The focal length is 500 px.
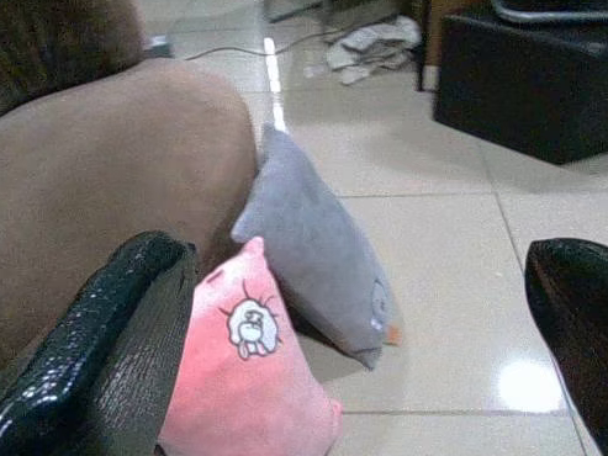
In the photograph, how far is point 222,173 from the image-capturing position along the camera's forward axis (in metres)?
0.71

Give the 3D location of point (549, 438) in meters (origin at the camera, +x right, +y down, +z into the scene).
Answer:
(0.371, 0.318, 0.751)

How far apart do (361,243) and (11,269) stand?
49.3 centimetres

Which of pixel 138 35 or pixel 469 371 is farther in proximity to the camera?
pixel 138 35

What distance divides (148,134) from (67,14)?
35.5 centimetres

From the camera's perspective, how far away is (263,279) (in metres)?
0.62

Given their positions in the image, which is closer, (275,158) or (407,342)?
(275,158)

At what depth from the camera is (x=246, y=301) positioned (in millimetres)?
598

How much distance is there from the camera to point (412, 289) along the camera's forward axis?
0.96m

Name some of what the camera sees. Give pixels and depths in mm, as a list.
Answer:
- pink pillow [250, 397]: 598 mm

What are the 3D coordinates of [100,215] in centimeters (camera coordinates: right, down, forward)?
(-25.4, -1.6, 63.5)

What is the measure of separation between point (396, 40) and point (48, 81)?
0.99 m

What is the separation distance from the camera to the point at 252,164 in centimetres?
77.6

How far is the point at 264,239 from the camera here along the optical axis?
26.40 inches

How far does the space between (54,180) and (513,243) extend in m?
0.84

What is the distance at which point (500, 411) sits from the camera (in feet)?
2.58

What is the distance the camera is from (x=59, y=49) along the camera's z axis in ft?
3.06

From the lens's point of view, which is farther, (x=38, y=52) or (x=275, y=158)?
(x=38, y=52)
